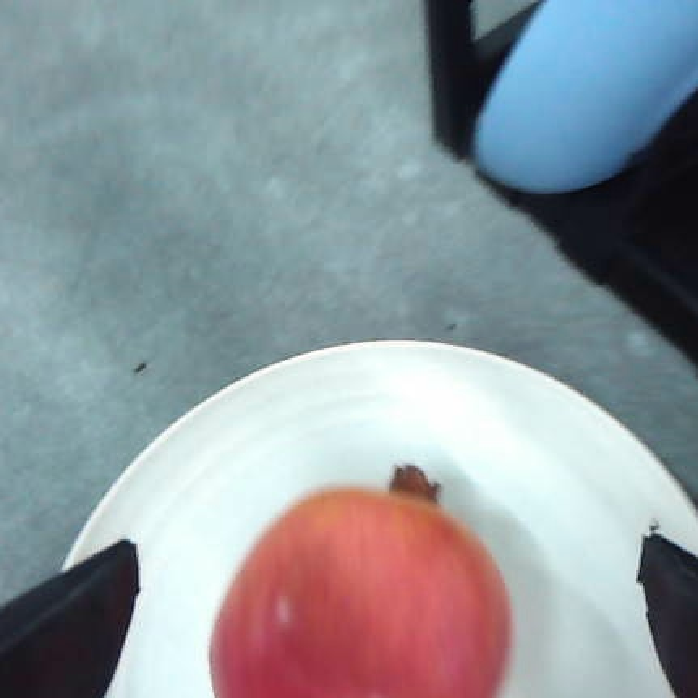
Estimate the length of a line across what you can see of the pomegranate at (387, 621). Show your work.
Actual span ≈ 7.1 cm
Opposite edges: (216, 621), (509, 621)
Span in the image = 509 − 216 = 293 px
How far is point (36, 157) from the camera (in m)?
0.331
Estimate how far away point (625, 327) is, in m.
0.262
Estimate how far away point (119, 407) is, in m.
0.275
